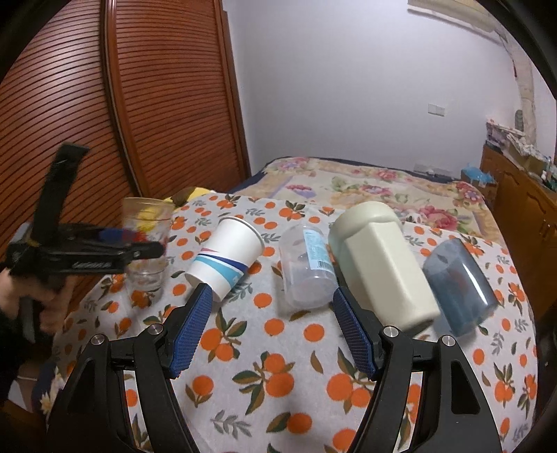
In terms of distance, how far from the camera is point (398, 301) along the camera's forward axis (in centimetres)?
14.0

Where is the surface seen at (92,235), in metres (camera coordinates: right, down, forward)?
(-0.212, 0.005, 0.186)

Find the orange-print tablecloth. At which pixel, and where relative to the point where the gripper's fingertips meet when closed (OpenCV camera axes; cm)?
[279,348], offset (0.5, 7.8, 5.6)

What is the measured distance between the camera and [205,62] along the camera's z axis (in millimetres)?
808

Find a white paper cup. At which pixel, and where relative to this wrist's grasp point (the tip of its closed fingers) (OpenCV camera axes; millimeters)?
(226, 258), offset (-50, -7, 95)

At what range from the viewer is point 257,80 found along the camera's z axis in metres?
1.792

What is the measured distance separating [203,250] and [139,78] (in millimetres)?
799

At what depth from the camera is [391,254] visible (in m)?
0.167

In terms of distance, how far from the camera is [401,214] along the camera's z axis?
79.5cm

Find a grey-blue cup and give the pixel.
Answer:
(460, 282)

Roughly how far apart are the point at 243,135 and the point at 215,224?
1.104 metres

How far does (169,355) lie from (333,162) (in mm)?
1380

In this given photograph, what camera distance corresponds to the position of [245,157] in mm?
1323

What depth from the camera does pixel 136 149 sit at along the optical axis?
2.085ft

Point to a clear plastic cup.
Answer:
[306, 265]

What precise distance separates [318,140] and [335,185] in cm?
115.1

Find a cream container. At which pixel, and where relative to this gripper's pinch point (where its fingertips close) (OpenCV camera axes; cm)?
[379,265], offset (9.2, -0.7, 3.8)

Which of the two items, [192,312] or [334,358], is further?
[334,358]

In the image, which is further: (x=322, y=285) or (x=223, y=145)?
(x=223, y=145)

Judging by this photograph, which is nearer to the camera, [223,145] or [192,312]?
[192,312]

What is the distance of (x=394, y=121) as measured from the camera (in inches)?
60.48

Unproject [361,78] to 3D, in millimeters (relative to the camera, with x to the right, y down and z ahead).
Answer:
(788, -1349, 1427)
